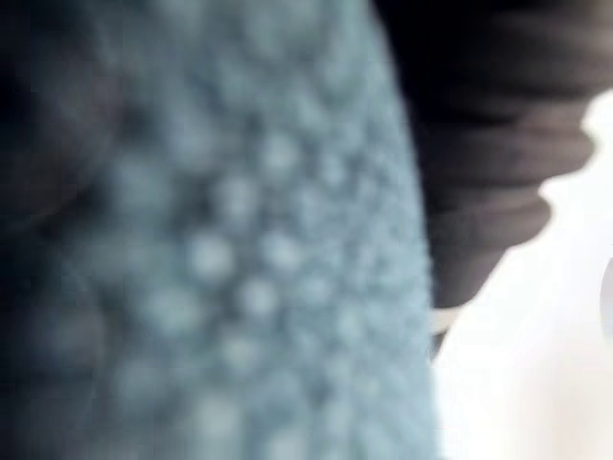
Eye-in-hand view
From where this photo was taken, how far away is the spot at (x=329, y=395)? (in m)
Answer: 0.072
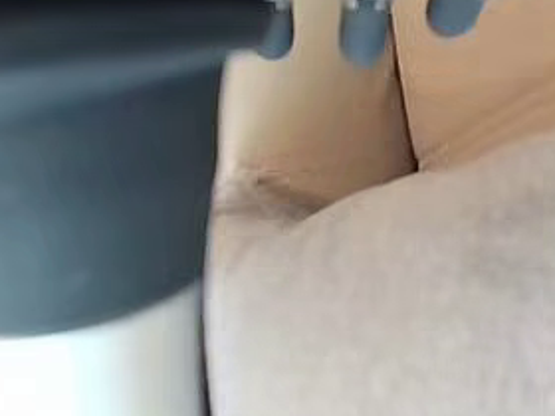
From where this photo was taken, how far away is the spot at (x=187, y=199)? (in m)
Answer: 0.077
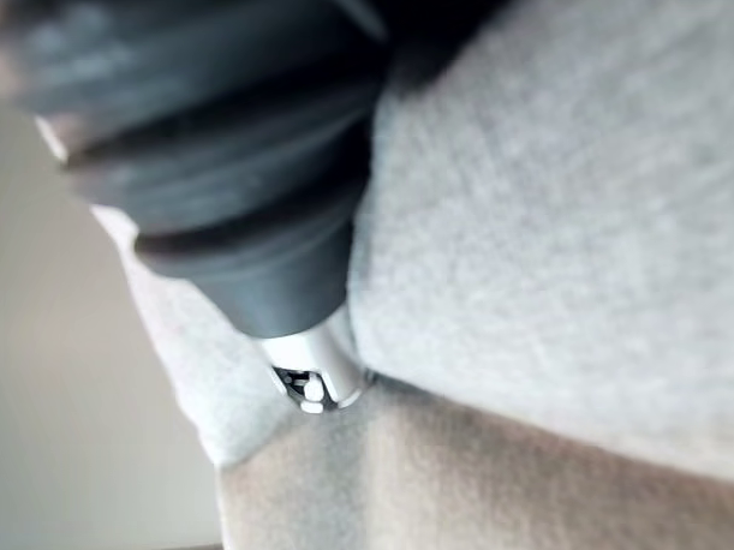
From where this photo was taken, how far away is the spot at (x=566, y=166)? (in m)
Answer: 0.052
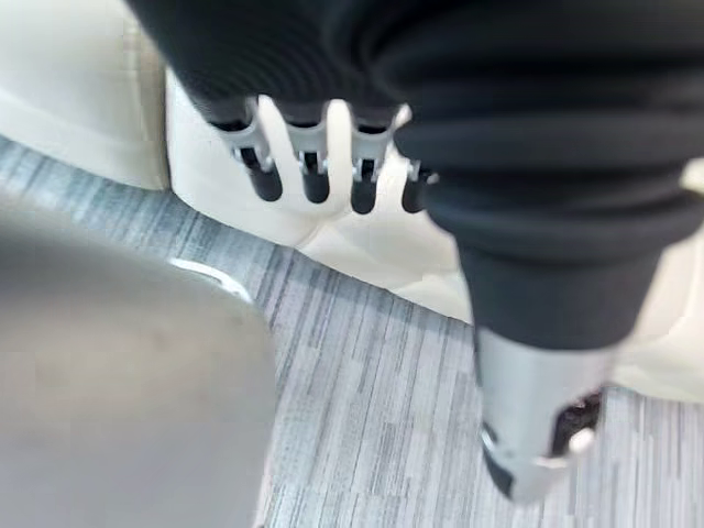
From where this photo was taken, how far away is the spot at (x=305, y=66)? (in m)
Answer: 0.066
